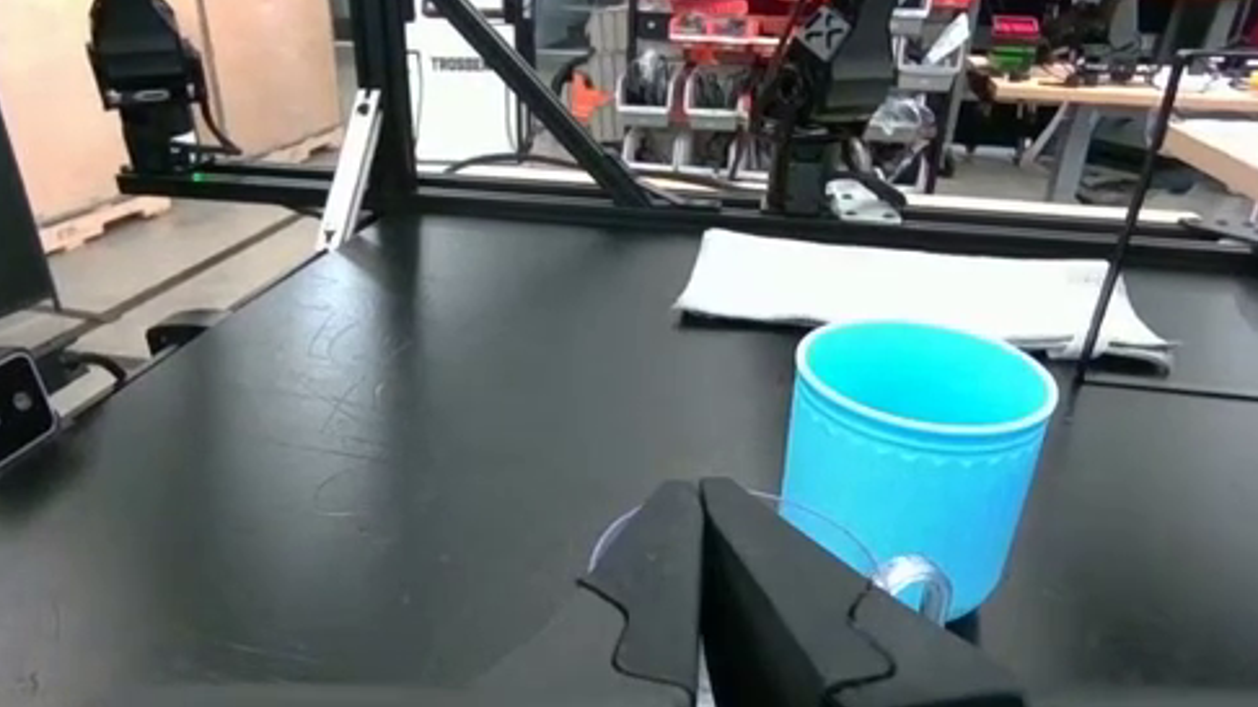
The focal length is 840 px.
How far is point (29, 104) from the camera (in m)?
2.84
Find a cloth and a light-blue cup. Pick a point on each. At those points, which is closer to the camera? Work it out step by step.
Cloth: pixel (759, 278), depth ≈ 60.6 cm
Light-blue cup: pixel (922, 400), depth ≈ 32.8 cm
Comparison: 32.8 < 60.6
Closer: light-blue cup
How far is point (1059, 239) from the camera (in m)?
0.68
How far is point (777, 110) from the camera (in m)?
0.69
